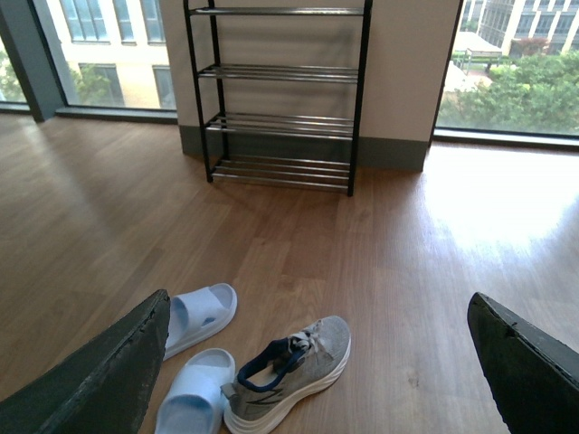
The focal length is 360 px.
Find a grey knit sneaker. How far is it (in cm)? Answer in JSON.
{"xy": [298, 365], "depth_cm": 58.2}
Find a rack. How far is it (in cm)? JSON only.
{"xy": [332, 175], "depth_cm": 130.5}
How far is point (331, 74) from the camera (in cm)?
117.1
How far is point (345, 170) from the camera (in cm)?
133.9
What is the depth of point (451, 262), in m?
0.88
